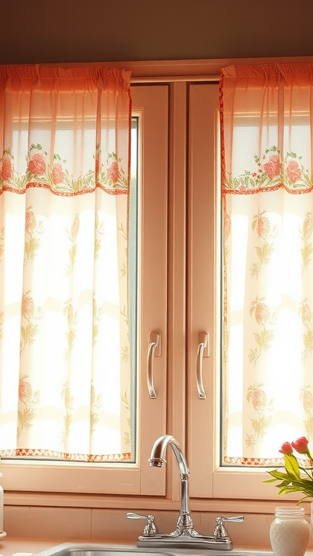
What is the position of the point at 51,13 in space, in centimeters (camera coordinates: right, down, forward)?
(-34, -85, 259)

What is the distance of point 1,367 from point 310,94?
1.24m

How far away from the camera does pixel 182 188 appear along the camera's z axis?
2467mm

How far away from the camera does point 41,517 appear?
241 cm

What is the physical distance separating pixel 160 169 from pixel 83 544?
45.3 inches

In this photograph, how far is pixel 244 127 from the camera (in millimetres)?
2398

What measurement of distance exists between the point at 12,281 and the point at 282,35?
44.3 inches

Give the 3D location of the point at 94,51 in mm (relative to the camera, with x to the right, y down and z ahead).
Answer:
(-197, -719, 2554)

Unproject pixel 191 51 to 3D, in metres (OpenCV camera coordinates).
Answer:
(0.11, -0.70, 2.50)

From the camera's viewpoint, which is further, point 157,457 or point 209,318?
point 209,318

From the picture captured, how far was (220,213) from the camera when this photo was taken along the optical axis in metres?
2.46

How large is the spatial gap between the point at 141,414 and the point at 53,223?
0.65 m

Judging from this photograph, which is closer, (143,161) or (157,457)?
(157,457)

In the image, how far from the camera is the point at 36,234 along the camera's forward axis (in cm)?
243

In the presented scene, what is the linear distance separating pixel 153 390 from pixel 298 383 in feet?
1.43

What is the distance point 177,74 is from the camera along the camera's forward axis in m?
2.50

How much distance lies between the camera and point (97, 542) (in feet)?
7.58

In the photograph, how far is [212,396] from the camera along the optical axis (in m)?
2.38

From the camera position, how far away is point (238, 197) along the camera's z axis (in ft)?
7.76

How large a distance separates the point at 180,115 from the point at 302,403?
37.8 inches

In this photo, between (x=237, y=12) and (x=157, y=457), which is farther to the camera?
(x=237, y=12)
